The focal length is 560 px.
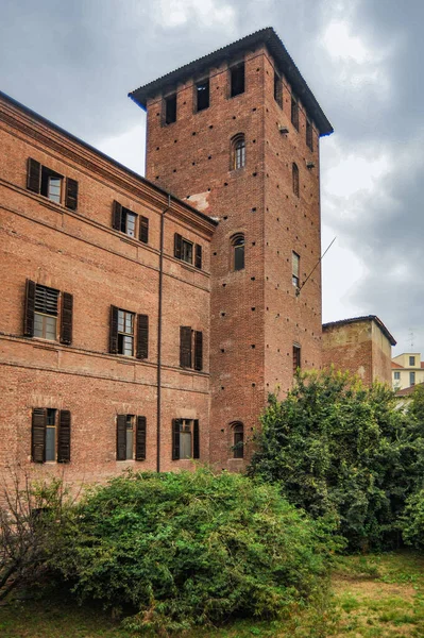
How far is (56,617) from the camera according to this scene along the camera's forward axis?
11055mm

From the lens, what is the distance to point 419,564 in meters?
15.6

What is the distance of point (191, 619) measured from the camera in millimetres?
10242

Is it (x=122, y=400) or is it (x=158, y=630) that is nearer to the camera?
(x=158, y=630)

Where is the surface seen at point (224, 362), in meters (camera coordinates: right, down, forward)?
(0.52, 1.74, 22.78)

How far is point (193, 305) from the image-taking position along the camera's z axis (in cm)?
2270

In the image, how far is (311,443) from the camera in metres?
18.3

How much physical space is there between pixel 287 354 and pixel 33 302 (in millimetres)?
11722

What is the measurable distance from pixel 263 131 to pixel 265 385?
10.7 meters

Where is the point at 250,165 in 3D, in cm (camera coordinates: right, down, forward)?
(163, -654, 2394)

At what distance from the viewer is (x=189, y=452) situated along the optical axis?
70.6 ft

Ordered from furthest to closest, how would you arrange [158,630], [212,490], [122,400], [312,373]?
[312,373] > [122,400] > [212,490] > [158,630]

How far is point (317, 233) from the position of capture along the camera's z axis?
28375 millimetres

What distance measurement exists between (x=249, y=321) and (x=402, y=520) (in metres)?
9.20

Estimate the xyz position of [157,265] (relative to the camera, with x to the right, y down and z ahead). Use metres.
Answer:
(-2.02, -2.00, 20.95)

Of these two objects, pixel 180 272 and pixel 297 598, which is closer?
pixel 297 598

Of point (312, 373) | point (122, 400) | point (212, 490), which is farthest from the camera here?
point (312, 373)

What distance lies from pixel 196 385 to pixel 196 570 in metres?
11.2

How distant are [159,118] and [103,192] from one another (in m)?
10.1

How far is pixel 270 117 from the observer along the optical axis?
968 inches

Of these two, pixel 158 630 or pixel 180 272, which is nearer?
pixel 158 630

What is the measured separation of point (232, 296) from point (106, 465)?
29.3ft

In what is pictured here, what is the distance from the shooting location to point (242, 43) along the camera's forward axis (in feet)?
80.8
